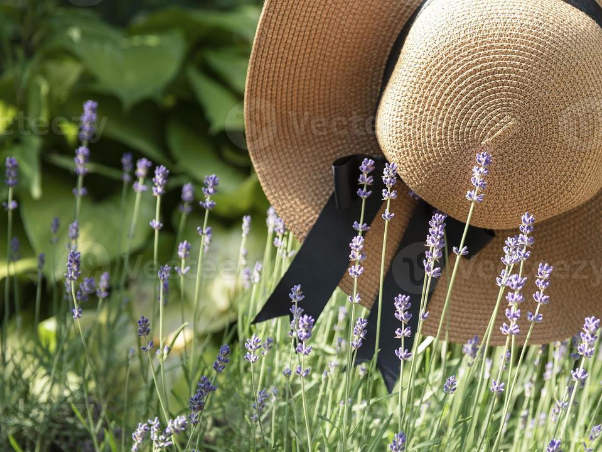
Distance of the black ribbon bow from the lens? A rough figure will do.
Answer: The z-distance from the camera to the black ribbon bow is 36 in.
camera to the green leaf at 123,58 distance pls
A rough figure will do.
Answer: The distance between the lens and the green leaf at 123,58 is 54 in.
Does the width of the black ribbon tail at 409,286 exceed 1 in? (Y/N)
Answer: Y
